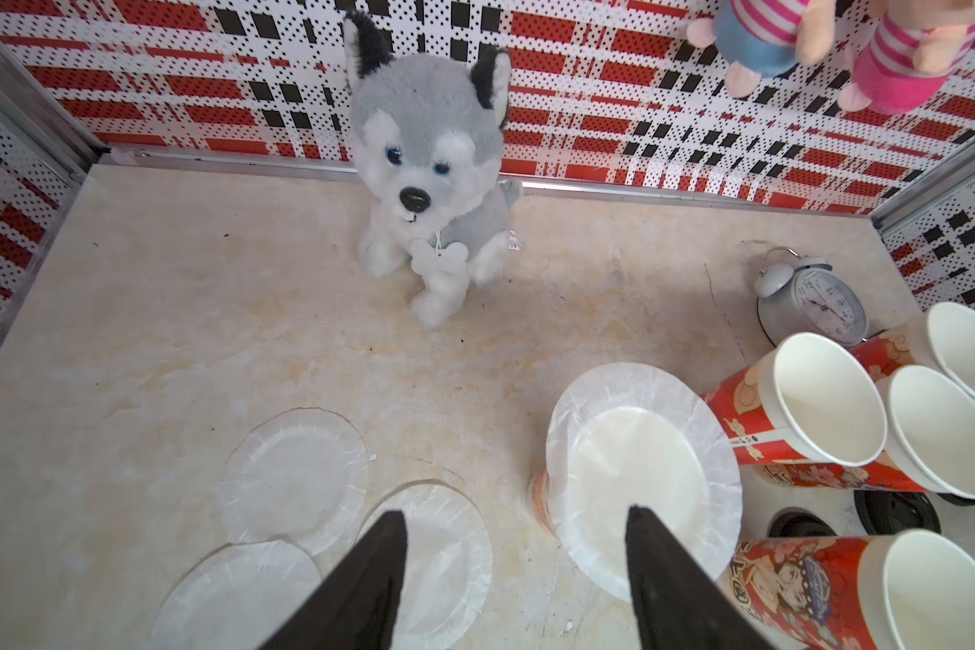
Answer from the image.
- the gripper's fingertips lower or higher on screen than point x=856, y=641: higher
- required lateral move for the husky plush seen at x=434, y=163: left
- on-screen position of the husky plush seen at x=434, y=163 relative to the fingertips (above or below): above
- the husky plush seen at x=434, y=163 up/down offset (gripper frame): up 6.4cm
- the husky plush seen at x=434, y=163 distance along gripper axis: 22.3cm
